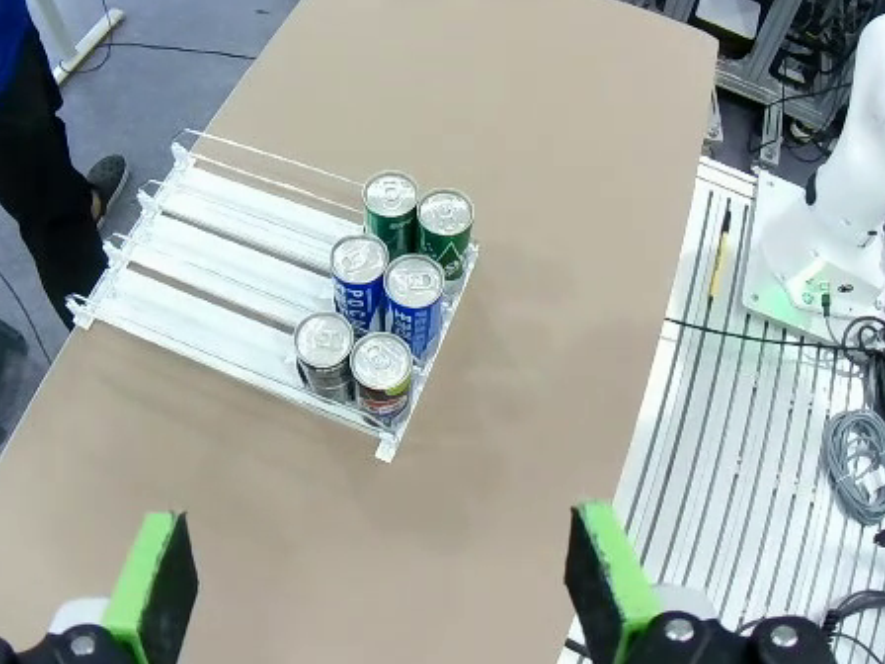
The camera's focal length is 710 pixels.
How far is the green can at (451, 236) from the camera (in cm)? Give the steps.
Physical span: about 4.4 cm
Opposite edges: (419, 236), (469, 236)
Span in pixels = 469 - 419 = 50 px
Depth = focal length * physical span / span in pixels = 710 * 4.4 / 50 = 62.5 cm
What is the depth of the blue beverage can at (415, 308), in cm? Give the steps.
Physical span: about 4.4 cm
Opposite edges: (390, 308), (441, 308)
Span in pixels = 441 - 390 = 51 px
Depth = focal length * physical span / span in pixels = 710 * 4.4 / 51 = 61.3 cm
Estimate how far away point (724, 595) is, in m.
0.724
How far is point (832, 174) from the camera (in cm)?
75.0
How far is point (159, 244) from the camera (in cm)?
78.0
